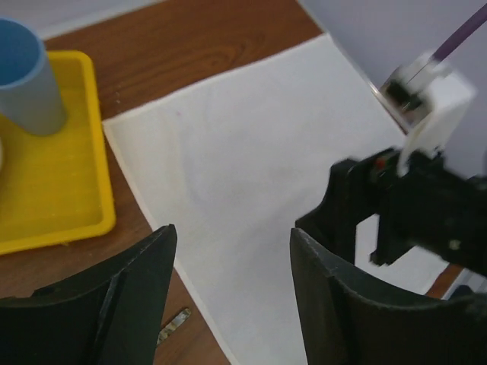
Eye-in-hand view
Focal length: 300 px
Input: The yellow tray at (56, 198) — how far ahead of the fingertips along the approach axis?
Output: Roughly 16.3 cm
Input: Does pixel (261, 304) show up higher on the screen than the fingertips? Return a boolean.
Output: False
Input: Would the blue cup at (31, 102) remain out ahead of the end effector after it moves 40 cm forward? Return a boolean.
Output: False
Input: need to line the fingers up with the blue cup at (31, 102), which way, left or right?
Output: Left
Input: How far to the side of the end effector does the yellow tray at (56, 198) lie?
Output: 24.1 cm to the left
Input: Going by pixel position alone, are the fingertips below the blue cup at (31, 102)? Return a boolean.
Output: True
